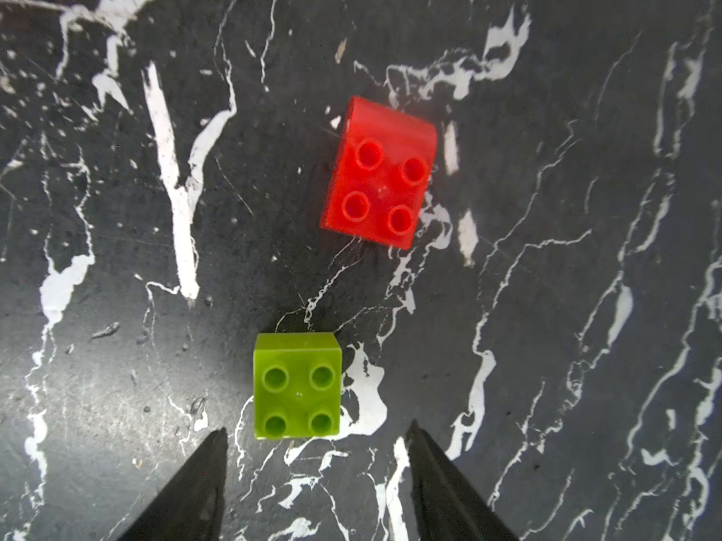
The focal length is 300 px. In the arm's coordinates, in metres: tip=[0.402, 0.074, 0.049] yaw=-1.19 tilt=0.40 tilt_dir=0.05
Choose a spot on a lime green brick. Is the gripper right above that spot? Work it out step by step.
Lime green brick: at (298, 359)
Going straight down, the gripper lands at: (317, 424)
Gap right in the image ≈ -0.007 m
Gap up in the image ≈ 0.022 m
Image right, in the arm's axes = (cos(yaw), sin(yaw)) = (cos(-1.19), sin(-1.19)) = (0.372, -0.928)
Image up, in the arm's axes = (-sin(yaw), cos(yaw)) = (0.928, 0.372)
Move = gap right × image right + gap up × image up = -0.007 × (0.372, -0.928) + 0.022 × (0.928, 0.372) = (0.018, 0.015) m
Goal = tip + move = (0.402, 0.074) + (0.018, 0.015) = (0.420, 0.089) m
Length of the move = √(0.018² + 0.015²) = 0.023 m
Lined up (within 0.02 m)? 0.023 ≥ 0.02, so no
